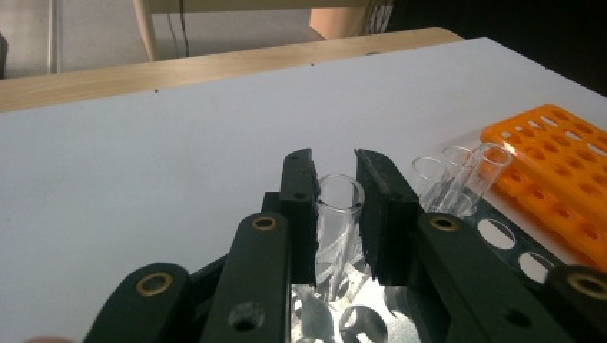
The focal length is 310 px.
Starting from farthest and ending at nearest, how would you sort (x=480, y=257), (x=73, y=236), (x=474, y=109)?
(x=474, y=109), (x=73, y=236), (x=480, y=257)

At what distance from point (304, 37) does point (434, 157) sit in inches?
80.78

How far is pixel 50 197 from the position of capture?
22.5cm

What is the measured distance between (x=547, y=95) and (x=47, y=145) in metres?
0.612

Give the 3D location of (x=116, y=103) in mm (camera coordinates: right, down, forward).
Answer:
(-189, -69, 312)

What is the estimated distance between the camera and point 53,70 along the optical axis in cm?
154.1

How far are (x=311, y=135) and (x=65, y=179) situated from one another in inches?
8.35

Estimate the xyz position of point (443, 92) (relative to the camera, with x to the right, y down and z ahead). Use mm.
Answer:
(189, -107, 418)

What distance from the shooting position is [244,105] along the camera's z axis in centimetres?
33.9

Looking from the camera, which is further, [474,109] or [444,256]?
[474,109]

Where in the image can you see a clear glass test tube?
(337,215)

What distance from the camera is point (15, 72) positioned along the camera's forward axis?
4.889 feet

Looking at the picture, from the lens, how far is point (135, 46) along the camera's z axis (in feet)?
5.957

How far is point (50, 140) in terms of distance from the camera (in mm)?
265

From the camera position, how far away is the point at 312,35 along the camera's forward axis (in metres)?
2.190

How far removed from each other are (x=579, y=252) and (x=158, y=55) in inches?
66.88

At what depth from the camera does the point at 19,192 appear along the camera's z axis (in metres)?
0.225

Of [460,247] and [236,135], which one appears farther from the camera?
[236,135]
